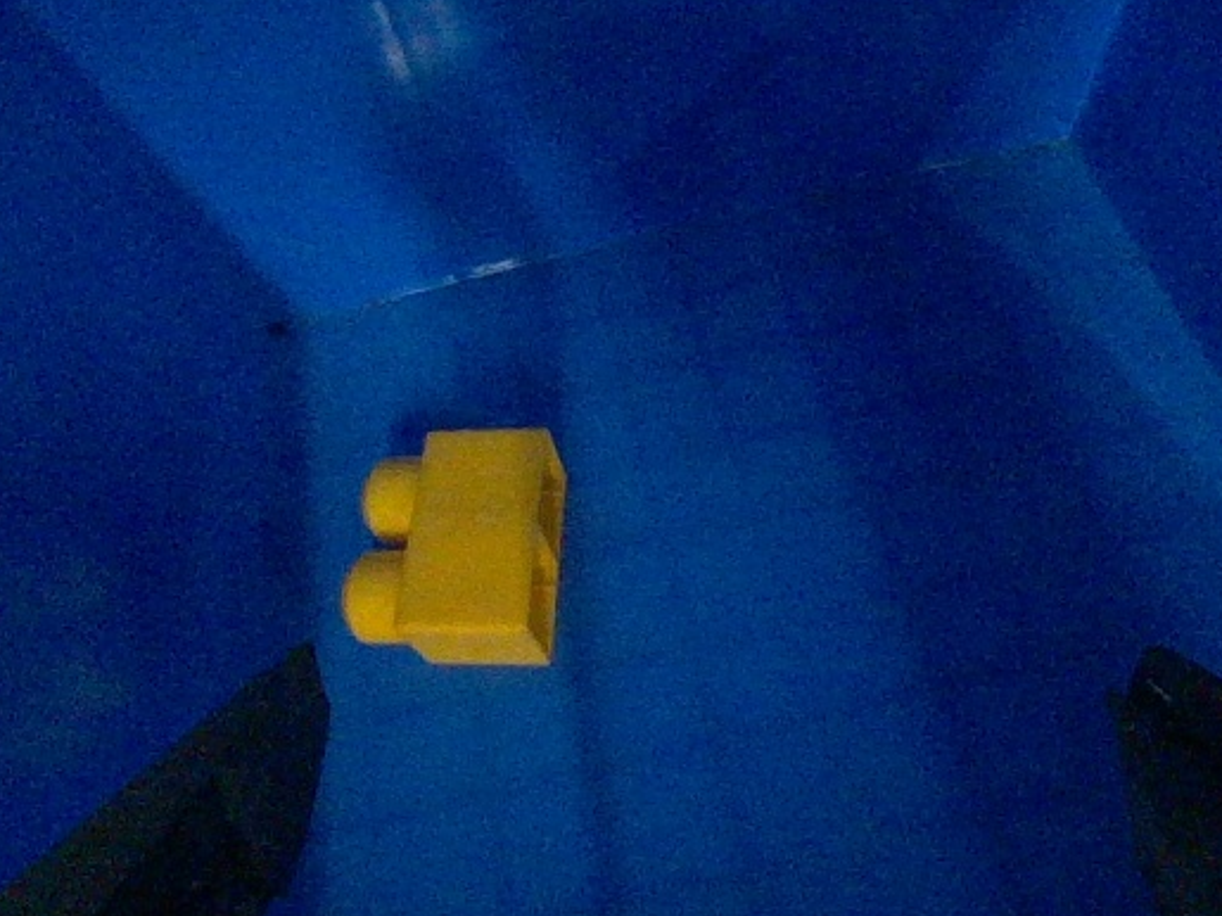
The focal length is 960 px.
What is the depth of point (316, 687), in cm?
10.0
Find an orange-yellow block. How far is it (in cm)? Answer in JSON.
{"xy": [475, 509], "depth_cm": 26.7}
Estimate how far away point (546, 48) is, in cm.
29.7
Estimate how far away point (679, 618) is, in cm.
28.3
